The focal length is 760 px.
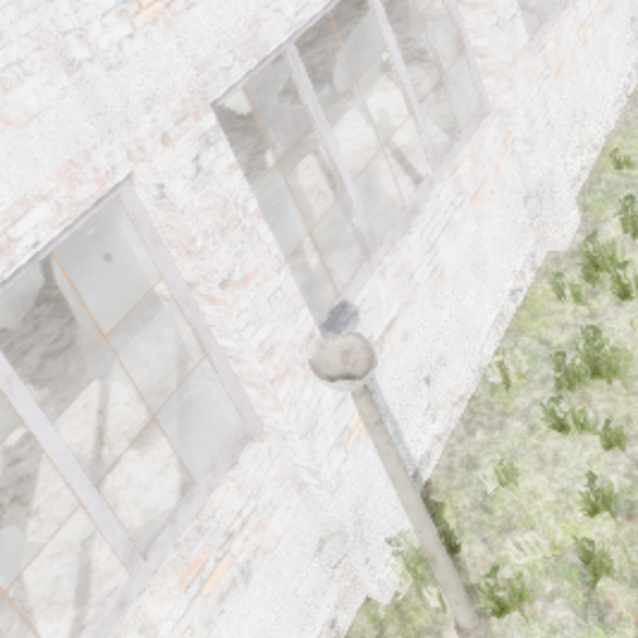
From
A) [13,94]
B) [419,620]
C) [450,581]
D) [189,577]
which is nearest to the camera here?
[13,94]

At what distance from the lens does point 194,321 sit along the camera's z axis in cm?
514

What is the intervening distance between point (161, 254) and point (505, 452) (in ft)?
12.9

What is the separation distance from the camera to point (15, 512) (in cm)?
712

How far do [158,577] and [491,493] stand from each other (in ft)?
10.4

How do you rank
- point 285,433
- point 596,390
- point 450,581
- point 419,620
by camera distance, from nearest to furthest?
point 450,581
point 285,433
point 419,620
point 596,390

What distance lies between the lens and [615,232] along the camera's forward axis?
906 centimetres

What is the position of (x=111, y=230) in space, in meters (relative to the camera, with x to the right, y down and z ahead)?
(-3.18, -1.37, 11.29)

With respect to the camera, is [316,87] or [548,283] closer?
[548,283]

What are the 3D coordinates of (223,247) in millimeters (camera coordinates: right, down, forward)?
(-622, -476, 4836)

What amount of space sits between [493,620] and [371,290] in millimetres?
2503

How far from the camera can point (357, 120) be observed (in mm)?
11091

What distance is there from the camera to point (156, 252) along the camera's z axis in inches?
189

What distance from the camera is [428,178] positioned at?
292 inches

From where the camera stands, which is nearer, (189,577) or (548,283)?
(189,577)

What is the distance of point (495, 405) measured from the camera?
7.83 metres

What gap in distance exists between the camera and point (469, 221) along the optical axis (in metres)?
7.78

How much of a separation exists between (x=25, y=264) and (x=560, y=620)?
14.8 feet

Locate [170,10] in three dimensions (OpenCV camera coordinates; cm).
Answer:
(-94, -196, 451)

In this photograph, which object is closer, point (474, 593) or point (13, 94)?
point (13, 94)

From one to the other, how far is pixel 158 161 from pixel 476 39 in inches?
184

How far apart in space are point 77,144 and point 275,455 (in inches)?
107

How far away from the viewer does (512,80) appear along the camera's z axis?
25.9 feet
